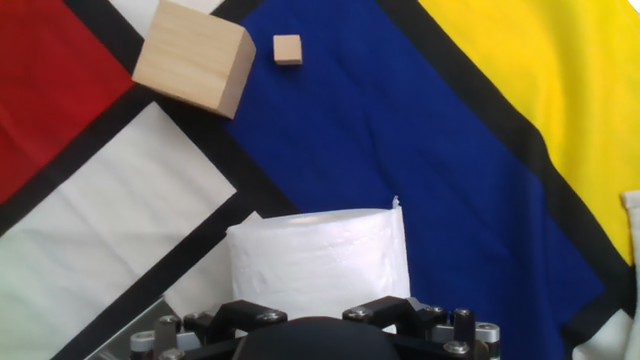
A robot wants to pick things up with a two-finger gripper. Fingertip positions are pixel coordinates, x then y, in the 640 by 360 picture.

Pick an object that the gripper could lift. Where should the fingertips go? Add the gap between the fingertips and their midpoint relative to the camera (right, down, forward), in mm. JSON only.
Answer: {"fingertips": [[287, 12], [290, 94]], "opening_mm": 64, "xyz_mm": [-27, -97, 358]}

